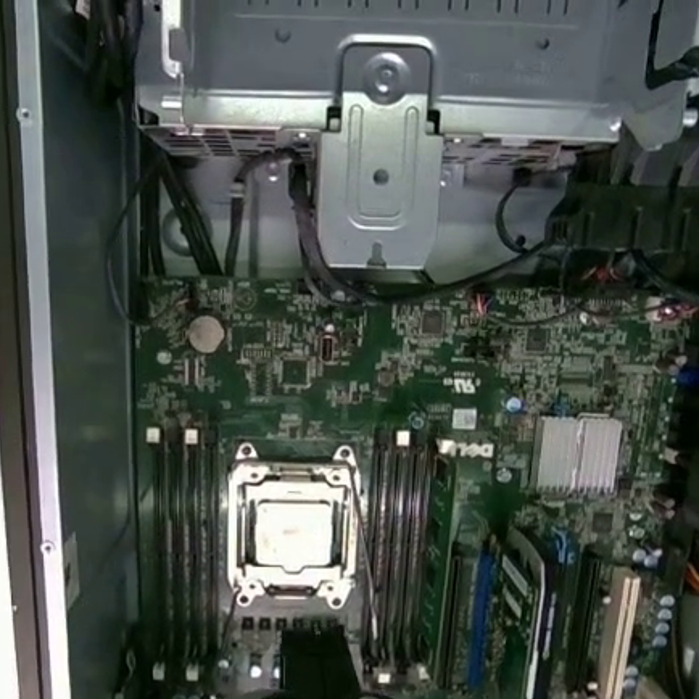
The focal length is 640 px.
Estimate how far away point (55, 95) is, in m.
0.201
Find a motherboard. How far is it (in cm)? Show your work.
Position in the image: (427, 479)
Opposite edges: (138, 497), (668, 517)
Span in pixels = sqrt((668 - 138)^2 + (517 - 497)^2) = 530 px
Physical span: about 31.0 cm
Distance from the camera = focal length * physical span / span in pixels = 640 * 31.0 / 530 = 37.4 cm
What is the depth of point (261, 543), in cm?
36.9
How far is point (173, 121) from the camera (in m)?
0.253
